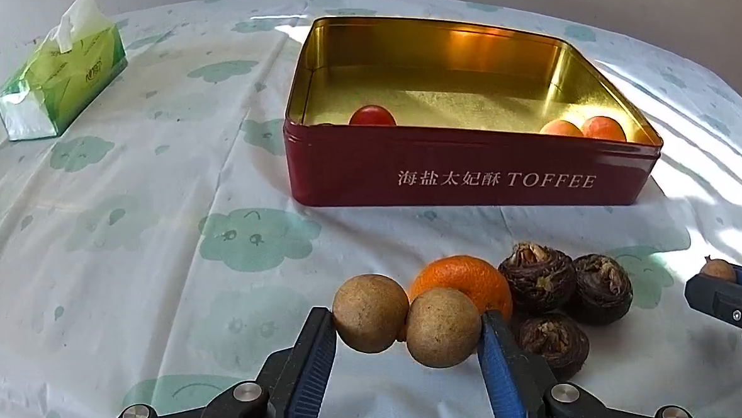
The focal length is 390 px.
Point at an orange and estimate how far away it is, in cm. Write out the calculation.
Position in the image: (471, 275)
Endpoints: (418, 274), (510, 292)
Apparent span = √((510 - 418)² + (292 - 274)²) = 94 px
Actual span ≈ 3.7 cm
Distance from the camera = focal length × actual span / apparent span = 390 × 3.7 / 94 = 15.4 cm
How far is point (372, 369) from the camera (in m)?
0.149
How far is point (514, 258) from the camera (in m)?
0.167
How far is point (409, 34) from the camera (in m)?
0.314
